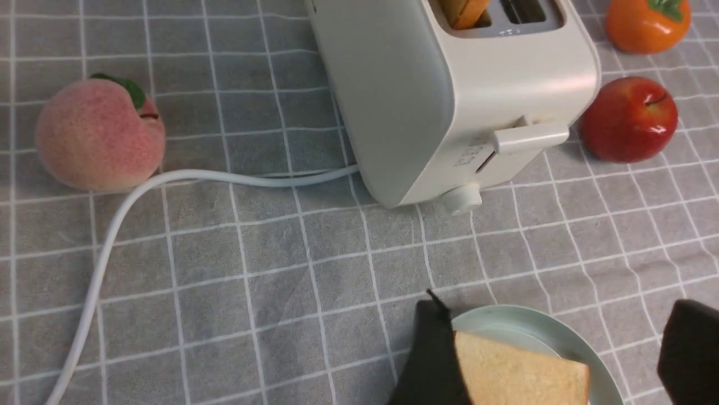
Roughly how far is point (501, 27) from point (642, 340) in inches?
12.25

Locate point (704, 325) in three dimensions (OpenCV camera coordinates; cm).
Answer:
(7.0, 2.4, 10.4)

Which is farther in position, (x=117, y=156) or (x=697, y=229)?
(x=697, y=229)

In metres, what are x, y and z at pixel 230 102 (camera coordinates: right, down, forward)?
(-0.108, -0.087, 0.416)

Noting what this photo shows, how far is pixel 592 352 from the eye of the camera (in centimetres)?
40.8

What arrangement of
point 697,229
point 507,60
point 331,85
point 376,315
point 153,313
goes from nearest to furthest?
point 507,60, point 153,313, point 376,315, point 331,85, point 697,229

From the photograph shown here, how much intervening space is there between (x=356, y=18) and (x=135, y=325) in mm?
257

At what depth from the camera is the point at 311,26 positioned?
46.5 centimetres

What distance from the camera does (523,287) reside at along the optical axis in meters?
0.433

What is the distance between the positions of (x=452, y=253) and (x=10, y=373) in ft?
1.042

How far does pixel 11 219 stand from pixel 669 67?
0.676 meters

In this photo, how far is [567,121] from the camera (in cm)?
32.8

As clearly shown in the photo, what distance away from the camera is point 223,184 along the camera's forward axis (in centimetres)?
38.6

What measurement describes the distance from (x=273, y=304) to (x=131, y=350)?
0.096 m

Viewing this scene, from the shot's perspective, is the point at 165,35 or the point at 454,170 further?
the point at 165,35

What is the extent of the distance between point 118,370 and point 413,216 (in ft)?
0.786

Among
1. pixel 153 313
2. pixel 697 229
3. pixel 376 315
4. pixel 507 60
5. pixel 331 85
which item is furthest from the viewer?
pixel 697 229

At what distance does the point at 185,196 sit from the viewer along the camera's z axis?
375 millimetres

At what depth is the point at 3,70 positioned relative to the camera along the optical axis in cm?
37.2

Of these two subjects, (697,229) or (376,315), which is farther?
(697,229)

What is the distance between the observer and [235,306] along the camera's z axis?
0.358 metres

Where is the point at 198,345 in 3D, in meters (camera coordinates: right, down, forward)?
(-0.111, 0.091, 0.342)

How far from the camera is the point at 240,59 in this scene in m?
0.434
